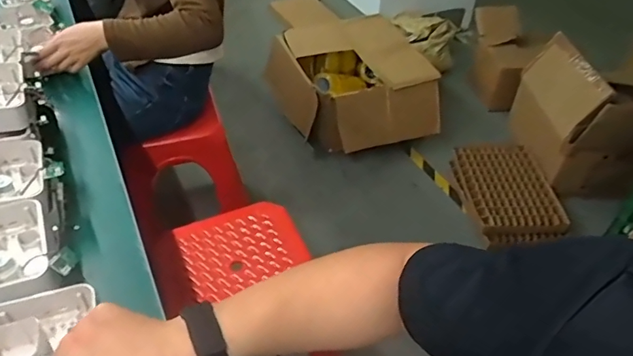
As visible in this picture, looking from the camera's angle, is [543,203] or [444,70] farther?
[444,70]

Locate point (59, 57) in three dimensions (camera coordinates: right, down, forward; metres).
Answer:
(-0.469, -0.219, 0.848)

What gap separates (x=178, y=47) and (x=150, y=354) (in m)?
0.72

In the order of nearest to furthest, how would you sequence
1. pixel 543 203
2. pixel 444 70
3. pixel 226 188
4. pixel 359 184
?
pixel 226 188 → pixel 543 203 → pixel 359 184 → pixel 444 70

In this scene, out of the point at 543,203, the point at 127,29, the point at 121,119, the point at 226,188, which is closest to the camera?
the point at 127,29

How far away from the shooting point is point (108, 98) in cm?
111.0

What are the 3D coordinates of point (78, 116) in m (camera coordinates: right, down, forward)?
(-0.425, -0.110, 0.832)

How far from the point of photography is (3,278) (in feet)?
1.62

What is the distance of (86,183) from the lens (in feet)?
2.31

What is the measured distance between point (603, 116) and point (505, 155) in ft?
1.33

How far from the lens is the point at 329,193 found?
5.839 feet

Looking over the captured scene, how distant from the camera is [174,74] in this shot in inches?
44.98

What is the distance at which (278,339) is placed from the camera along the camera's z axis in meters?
0.38

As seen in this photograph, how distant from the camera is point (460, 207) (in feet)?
5.50

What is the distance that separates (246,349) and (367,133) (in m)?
1.45

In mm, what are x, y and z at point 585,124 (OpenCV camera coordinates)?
(815, -163, 1408)

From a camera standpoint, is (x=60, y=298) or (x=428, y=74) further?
(x=428, y=74)

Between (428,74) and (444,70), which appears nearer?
(428,74)

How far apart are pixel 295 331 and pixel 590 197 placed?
1601 mm

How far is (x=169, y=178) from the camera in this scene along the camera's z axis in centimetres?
158.3

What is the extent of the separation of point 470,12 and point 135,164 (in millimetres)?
2001

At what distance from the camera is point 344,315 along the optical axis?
1.304ft

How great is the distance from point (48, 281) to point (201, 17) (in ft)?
1.92
